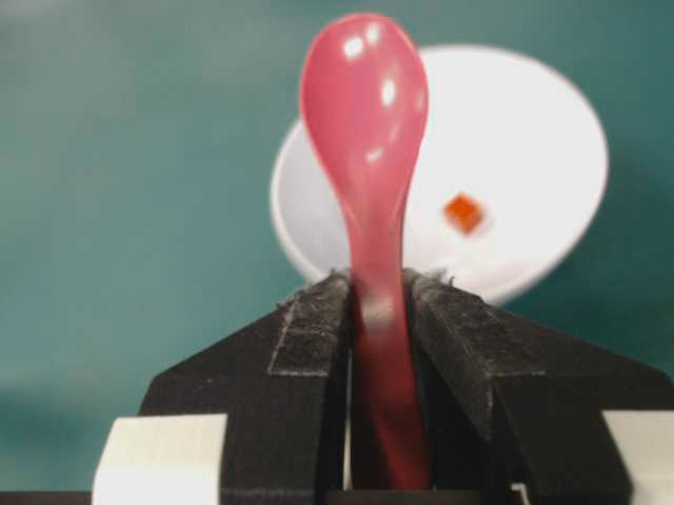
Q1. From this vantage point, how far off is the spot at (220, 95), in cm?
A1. 47.4

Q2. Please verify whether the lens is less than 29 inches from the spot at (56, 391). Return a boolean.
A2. true

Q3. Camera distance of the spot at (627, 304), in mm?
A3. 327

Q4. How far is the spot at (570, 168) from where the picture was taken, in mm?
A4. 306

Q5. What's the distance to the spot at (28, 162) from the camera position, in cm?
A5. 47.9

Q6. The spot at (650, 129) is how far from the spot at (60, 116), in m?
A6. 0.395

